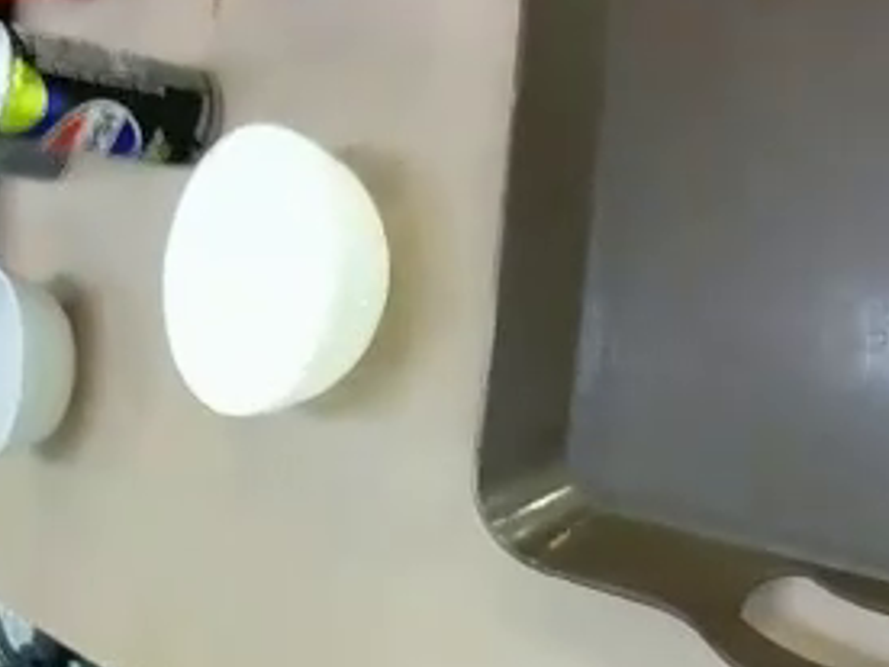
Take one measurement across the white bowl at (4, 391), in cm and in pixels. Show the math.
True size ≈ 9.5 cm
Edges: (8, 275), (8, 449)
Size in the image = 449 - 275 = 174 px
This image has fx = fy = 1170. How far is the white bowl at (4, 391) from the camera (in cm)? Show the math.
Depth = focal length × true size / size in the image = 1170 × 9.5 / 174 = 63.9 cm
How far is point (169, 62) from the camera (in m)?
0.528
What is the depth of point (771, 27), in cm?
31.6
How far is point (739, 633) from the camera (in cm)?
30.5
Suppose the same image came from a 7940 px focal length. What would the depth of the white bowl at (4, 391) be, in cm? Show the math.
Depth = focal length × true size / size in the image = 7940 × 9.5 / 174 = 433.5 cm
